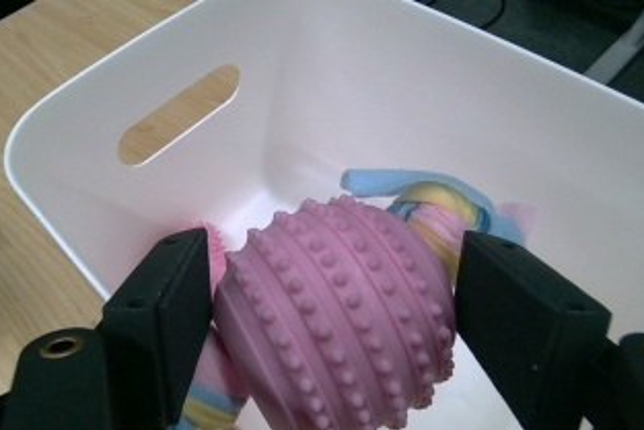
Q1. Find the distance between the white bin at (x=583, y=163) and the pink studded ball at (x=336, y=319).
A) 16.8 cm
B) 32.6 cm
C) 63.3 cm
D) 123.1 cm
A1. A) 16.8 cm

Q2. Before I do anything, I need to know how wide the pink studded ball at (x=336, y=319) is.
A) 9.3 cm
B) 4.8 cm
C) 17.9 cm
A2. B) 4.8 cm

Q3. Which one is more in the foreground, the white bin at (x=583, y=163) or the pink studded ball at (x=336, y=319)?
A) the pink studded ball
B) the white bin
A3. A) the pink studded ball

